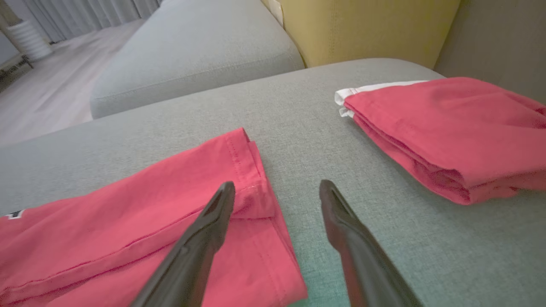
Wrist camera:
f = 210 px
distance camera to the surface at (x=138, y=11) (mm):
2779
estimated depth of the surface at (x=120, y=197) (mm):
168
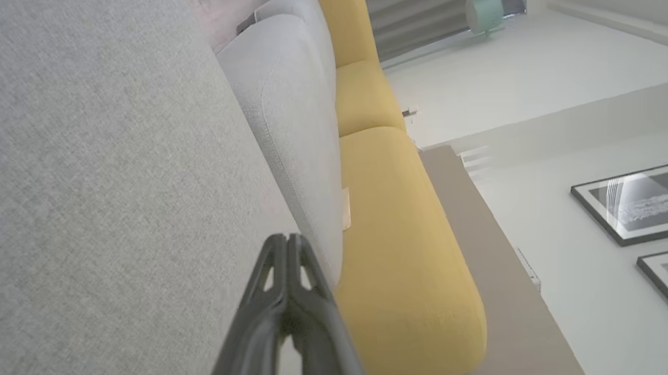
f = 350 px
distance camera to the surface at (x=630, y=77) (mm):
2052
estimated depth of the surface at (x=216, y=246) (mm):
252
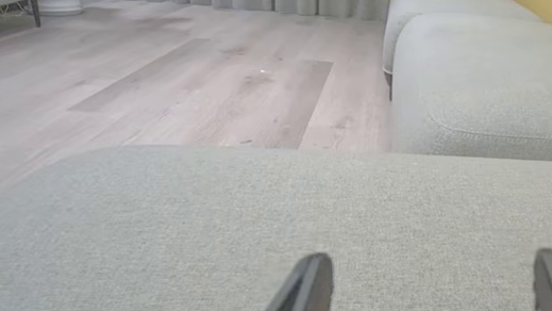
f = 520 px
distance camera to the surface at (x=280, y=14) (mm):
3870
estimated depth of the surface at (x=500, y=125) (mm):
694
